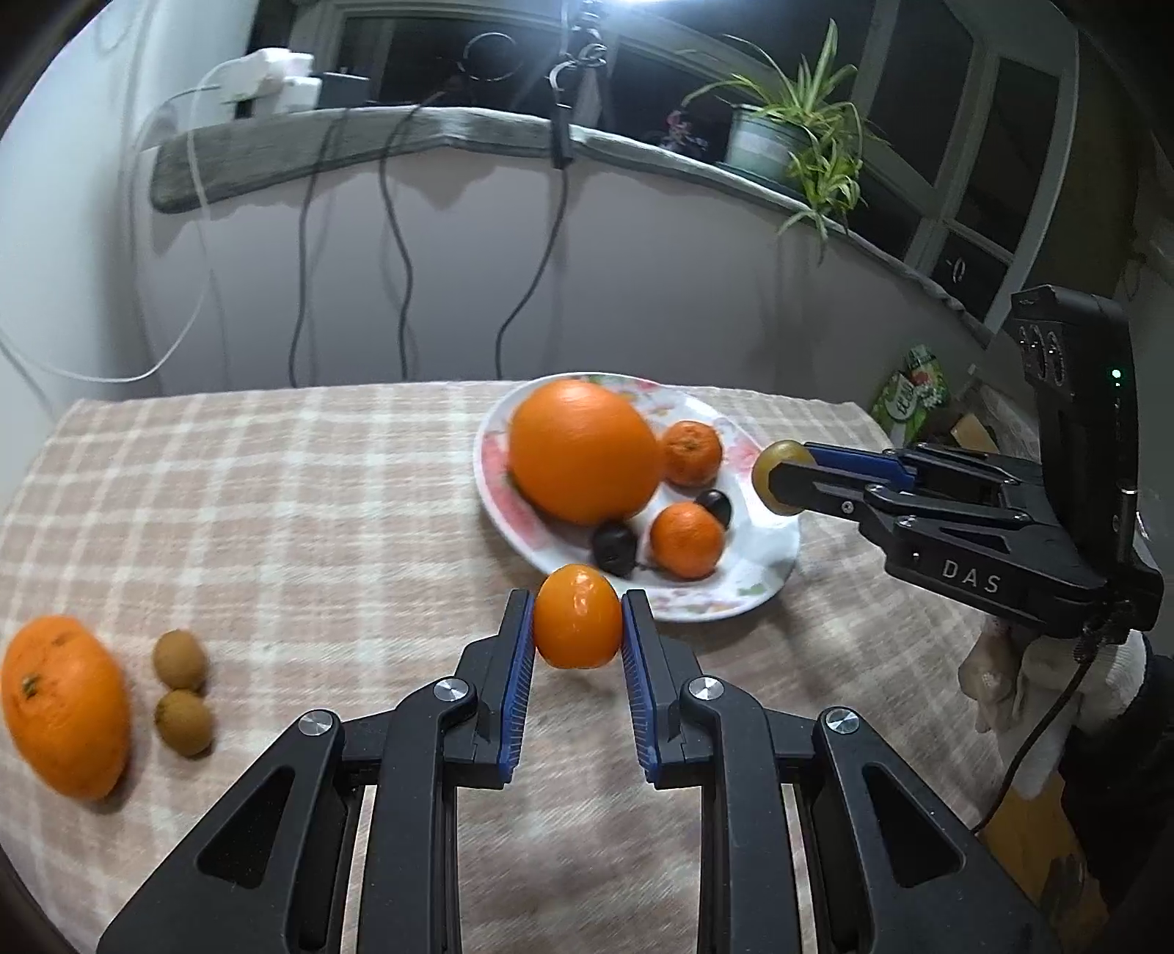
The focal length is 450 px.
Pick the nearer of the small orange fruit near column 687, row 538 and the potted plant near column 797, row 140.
the small orange fruit
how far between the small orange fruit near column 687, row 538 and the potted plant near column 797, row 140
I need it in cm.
around 55.6 centimetres
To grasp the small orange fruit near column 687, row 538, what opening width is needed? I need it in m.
around 0.036 metres
